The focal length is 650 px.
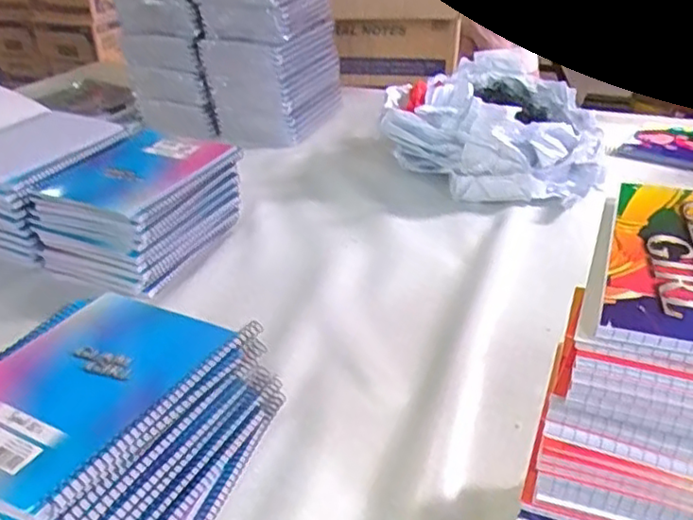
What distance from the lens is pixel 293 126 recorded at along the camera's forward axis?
1156mm

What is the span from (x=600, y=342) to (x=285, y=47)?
2.993ft

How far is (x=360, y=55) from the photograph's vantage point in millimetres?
1390

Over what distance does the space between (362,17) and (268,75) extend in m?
0.36

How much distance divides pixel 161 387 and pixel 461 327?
1.075 feet

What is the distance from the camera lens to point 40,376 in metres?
0.49

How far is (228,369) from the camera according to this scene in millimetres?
525

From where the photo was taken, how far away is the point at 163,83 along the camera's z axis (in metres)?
1.24

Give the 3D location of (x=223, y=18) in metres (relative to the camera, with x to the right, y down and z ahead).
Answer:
(-0.211, -0.415, 1.123)

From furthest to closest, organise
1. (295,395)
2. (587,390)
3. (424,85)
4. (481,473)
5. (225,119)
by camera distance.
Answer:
(225,119), (424,85), (295,395), (481,473), (587,390)

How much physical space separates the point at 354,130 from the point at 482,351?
65.9 centimetres

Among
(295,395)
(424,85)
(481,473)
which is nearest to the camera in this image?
(481,473)

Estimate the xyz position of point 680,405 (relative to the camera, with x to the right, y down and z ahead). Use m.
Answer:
(0.144, 0.062, 0.281)

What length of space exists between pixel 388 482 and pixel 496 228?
445 mm

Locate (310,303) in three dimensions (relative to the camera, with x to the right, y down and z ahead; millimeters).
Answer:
(-41, 50, 742)

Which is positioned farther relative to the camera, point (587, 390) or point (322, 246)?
point (322, 246)

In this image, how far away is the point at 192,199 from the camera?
2.575 ft

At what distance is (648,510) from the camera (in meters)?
0.32

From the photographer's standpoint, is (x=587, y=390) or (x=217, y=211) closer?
(x=587, y=390)

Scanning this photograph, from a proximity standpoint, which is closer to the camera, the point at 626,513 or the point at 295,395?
the point at 626,513

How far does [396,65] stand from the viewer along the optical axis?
1.39m

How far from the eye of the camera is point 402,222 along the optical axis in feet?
2.97

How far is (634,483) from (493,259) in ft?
1.63
